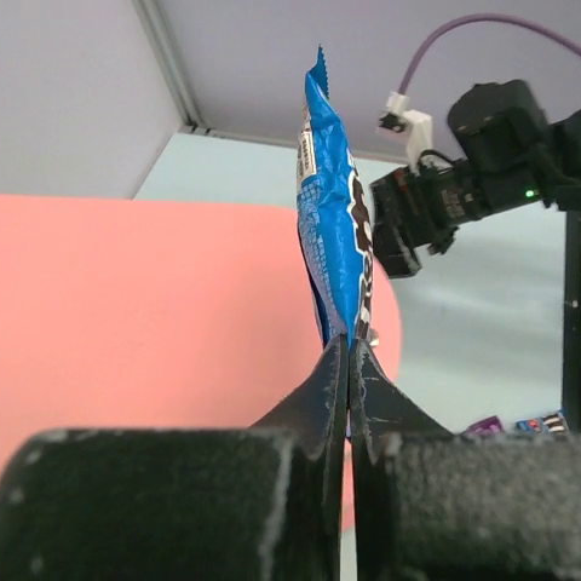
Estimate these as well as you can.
How broad is the blue bag located at x=334, y=226? 2.3 cm
Depth comparison between the blue bag located at x=334, y=226 and the pink board: which is farther? the pink board
